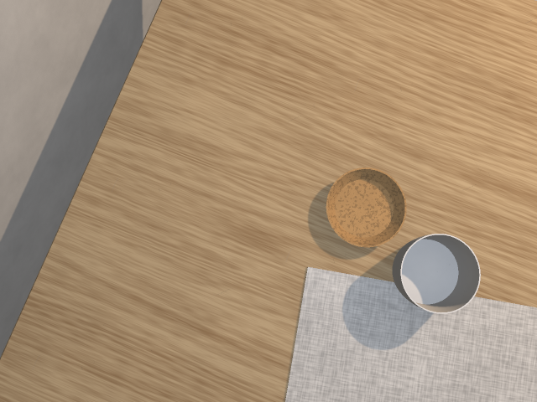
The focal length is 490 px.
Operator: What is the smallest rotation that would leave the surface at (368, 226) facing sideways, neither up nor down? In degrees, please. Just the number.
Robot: 90
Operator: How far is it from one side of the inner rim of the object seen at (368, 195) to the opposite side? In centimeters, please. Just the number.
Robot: 8.4
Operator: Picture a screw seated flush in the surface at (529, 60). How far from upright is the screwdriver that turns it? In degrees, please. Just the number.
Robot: 0
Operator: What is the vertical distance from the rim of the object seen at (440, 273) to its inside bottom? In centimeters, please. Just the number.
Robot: 4.8
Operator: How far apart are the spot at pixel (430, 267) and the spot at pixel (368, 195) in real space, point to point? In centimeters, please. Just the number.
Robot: 10.4
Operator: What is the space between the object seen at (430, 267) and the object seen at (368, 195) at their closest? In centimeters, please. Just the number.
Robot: 1.4
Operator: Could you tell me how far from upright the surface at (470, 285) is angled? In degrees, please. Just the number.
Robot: 2
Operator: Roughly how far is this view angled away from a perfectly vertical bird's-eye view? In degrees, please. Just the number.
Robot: 6
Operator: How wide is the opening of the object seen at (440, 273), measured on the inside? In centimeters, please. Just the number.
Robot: 7.8
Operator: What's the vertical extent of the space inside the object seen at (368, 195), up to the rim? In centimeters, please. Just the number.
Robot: 1.3
